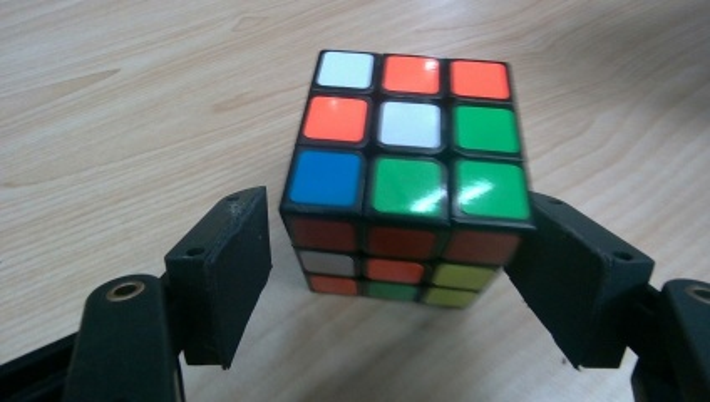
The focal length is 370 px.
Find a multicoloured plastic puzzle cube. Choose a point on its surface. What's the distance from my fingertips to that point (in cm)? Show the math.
Where the fingertips would meet: pixel (385, 225), depth ~ 11.4 cm
Multicoloured plastic puzzle cube: pixel (406, 205), depth ~ 7.9 cm
Ahead = object depth - fingertip depth = 7.9 - 11.4 = -3.5 cm
Right of the fingertips ~ 0.1 cm
Down from the fingertips ~ -0.7 cm
Distance = sqrt(ahead**2 + right**2 + down**2) = sqrt((-3.5)**2 + 0.1**2 + (-0.7)**2) = 3.6 cm
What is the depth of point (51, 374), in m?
0.057
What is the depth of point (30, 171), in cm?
15.5
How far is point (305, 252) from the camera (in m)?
0.096
